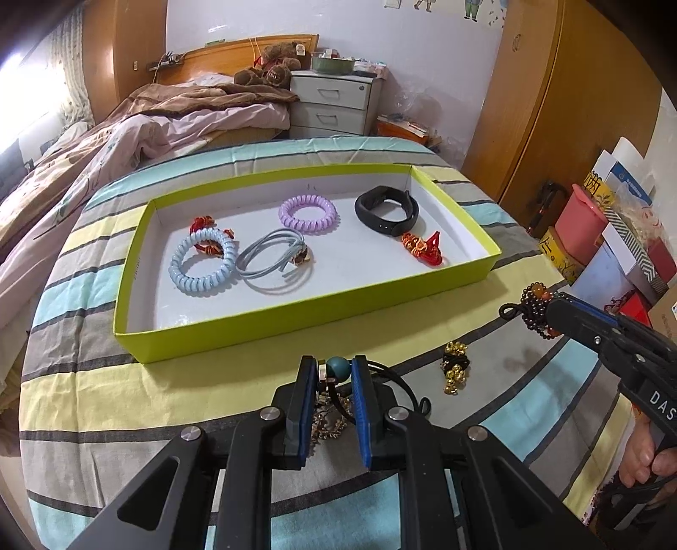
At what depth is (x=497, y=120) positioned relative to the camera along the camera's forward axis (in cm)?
82.3

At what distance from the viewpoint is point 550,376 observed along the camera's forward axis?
0.15m

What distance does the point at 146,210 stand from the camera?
0.572 ft

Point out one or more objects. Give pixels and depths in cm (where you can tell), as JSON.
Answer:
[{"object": "green tray", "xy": [296, 315], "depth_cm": 14.1}, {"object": "striped bedspread", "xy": [127, 393], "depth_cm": 11.4}, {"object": "teal-bead necklace", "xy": [338, 367]}]

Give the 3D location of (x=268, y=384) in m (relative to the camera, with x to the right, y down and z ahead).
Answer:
(-0.037, 0.049, 0.136)

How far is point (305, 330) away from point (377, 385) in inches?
2.84

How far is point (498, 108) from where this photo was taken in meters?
0.81

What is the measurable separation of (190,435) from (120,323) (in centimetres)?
9.7

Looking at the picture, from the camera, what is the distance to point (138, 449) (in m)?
0.10

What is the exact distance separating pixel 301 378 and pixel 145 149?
81.8cm

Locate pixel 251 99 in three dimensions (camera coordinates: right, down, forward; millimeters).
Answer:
(-366, -854, 847)

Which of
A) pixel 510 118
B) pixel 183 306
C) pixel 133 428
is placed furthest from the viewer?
pixel 510 118

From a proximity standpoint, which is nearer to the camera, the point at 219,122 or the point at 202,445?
the point at 202,445

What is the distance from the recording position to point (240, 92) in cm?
92.4

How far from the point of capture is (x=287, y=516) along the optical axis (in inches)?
3.63

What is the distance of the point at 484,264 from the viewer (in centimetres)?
18.1

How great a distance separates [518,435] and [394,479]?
3.60 inches

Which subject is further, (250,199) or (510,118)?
(510,118)
